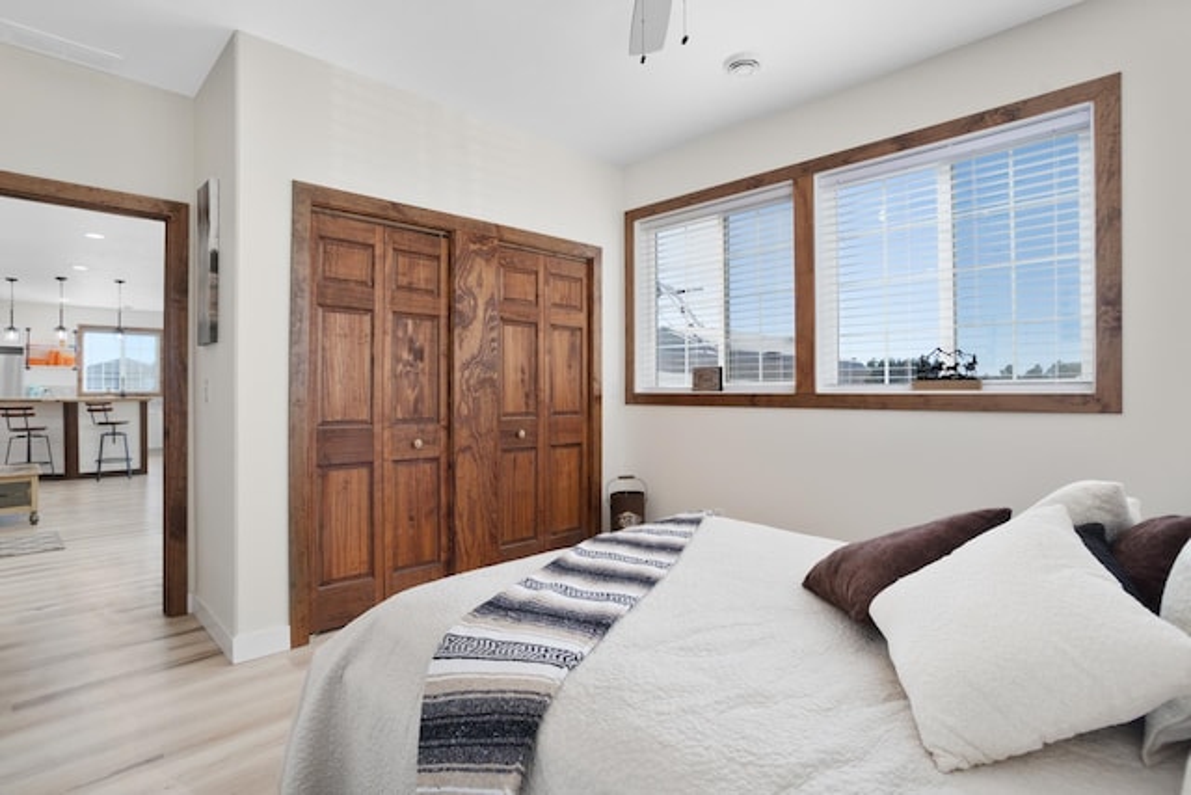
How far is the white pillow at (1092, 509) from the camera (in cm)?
133.0
